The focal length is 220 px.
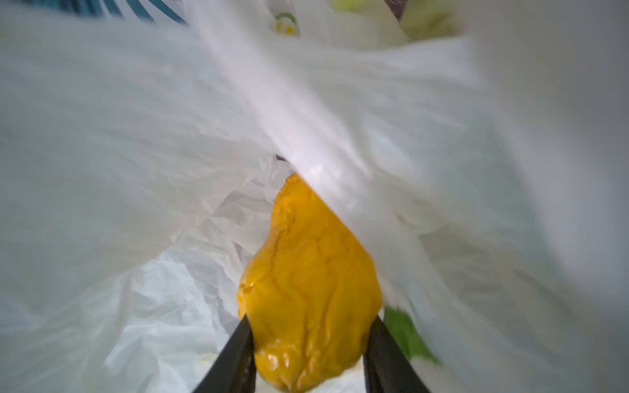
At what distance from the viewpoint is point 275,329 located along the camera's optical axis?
0.069 metres

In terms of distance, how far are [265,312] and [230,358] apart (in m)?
0.016

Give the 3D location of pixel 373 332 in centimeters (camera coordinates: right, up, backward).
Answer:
(2.2, -4.6, -7.7)

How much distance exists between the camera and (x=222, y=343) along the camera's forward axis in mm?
137

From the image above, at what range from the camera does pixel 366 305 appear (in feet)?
0.249

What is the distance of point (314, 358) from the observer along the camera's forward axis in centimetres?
6.7

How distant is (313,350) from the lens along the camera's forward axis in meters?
0.067

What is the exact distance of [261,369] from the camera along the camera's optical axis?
71 millimetres

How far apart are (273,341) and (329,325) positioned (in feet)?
0.058

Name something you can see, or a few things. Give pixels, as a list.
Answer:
- orange-yellow fruit (306, 279)

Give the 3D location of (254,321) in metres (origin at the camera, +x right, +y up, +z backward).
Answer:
(-0.018, -0.038, -0.071)

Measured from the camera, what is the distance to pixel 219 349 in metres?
0.150

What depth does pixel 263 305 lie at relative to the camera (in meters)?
0.070
